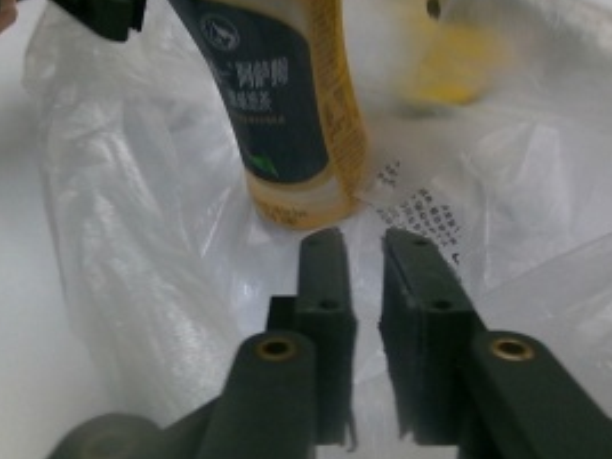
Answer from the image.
Along the camera's viewing axis, the bottle @ x=286, y=92 is 0.170 metres out.
The camera sees the surface at x=430, y=167 at a depth of 0.226 metres.
Relative to the camera, the surface at x=540, y=302 sits at a depth of 0.179 metres.
As for the surface at x=327, y=65 and the surface at x=170, y=174, the farther away is the surface at x=170, y=174.
Seen from the camera, the surface at x=590, y=192 lies at a depth of 0.206 metres.
